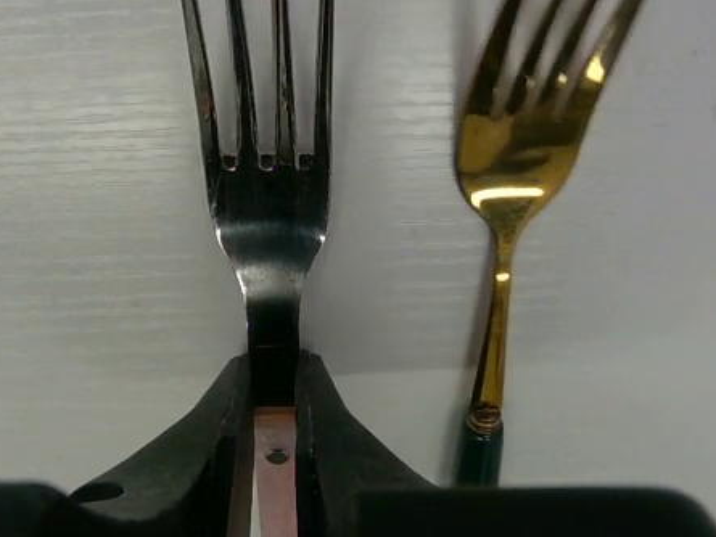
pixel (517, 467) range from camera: 18 cm
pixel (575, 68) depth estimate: 12 cm
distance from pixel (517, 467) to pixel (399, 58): 12 cm
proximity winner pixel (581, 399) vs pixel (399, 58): Pixel (399, 58)
